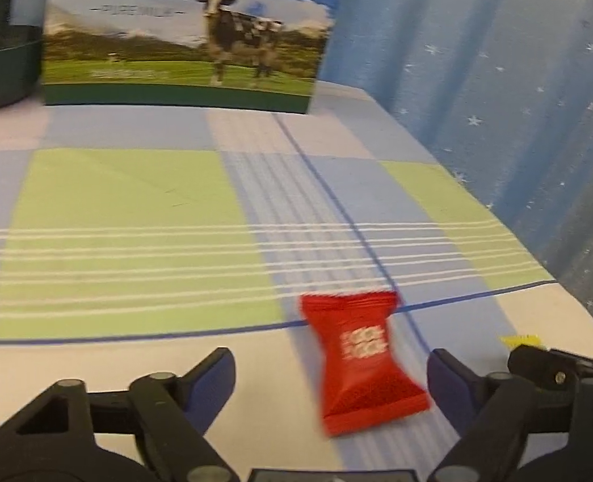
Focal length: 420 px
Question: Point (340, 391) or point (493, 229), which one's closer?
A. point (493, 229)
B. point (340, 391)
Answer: B

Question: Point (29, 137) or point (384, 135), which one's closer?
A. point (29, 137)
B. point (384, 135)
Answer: A

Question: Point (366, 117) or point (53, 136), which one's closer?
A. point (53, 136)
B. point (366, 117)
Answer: A

